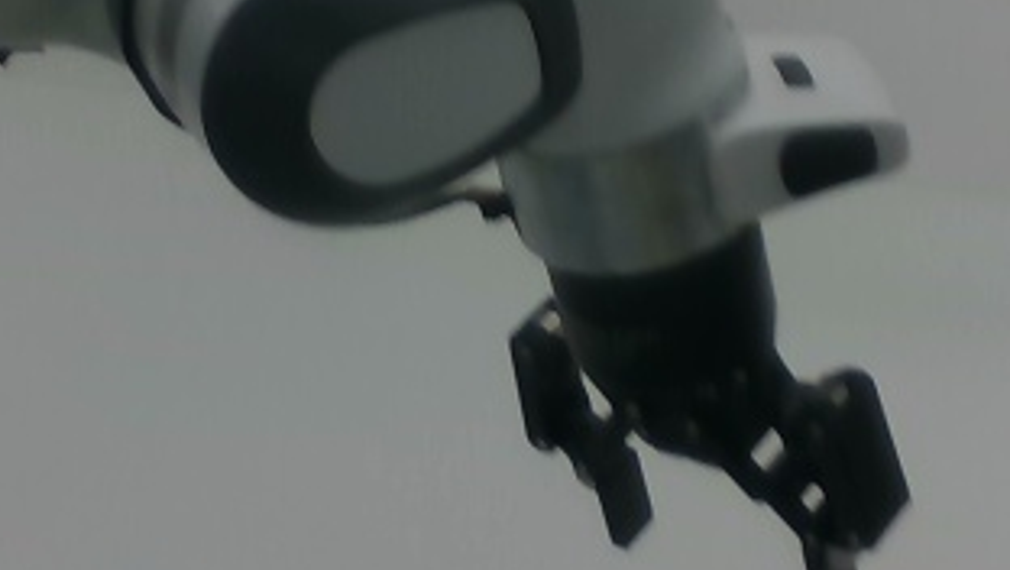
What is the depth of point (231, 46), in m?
0.542
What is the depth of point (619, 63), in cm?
59.0
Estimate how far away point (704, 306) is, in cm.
64.3
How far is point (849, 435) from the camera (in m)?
0.655
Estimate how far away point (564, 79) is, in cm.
57.4
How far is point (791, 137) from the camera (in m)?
0.617
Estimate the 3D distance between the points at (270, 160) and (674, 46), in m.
0.131
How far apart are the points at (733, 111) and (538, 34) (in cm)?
8.7
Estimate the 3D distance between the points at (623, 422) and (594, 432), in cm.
2.2
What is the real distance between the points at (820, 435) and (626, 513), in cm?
13.4
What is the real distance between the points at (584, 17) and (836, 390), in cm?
16.7
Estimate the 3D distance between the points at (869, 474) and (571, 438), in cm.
13.1
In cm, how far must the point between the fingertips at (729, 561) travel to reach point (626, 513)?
4.5
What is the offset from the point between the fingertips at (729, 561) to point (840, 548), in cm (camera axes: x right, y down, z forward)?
3.0, -1.4, -5.7
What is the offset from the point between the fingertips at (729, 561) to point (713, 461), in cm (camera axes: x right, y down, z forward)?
-1.3, -4.4, -4.8
